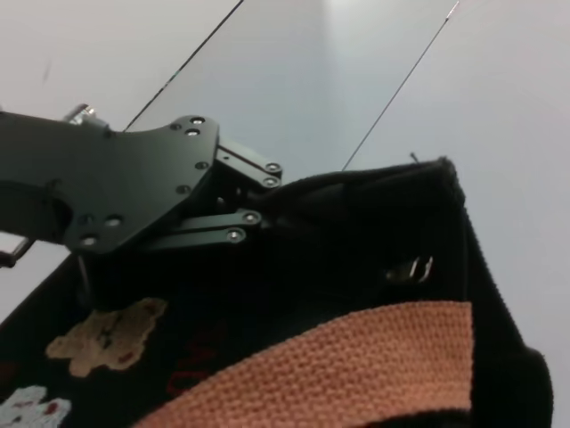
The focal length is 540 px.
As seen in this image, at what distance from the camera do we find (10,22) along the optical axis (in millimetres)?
718

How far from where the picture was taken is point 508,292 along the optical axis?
1.970 ft

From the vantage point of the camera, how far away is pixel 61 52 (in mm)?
781

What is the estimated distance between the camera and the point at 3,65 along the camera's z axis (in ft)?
2.386

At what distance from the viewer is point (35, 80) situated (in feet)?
2.511

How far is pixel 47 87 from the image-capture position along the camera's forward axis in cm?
78.1

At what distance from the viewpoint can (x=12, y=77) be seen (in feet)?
2.431
